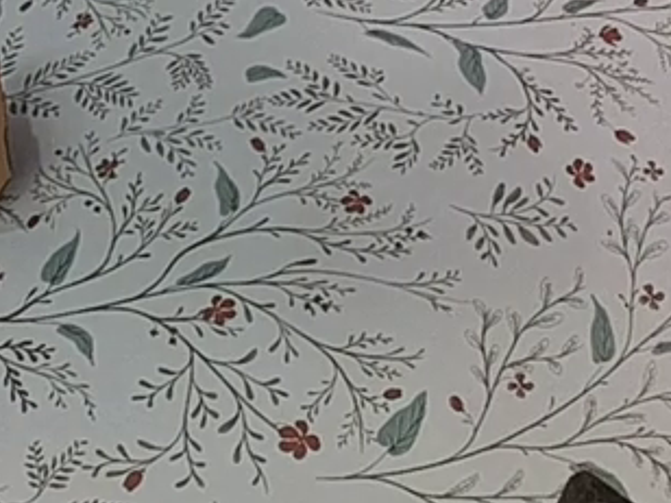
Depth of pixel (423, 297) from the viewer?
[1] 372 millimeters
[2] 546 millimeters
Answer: 1
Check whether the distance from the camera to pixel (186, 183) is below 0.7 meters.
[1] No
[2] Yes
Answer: 2
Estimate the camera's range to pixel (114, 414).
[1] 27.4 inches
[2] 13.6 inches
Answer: 2
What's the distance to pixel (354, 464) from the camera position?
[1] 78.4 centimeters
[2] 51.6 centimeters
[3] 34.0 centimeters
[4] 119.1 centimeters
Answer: 3
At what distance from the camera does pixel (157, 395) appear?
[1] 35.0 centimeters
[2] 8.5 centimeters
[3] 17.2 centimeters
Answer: 1
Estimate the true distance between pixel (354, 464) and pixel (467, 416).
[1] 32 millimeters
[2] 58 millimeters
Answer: 2
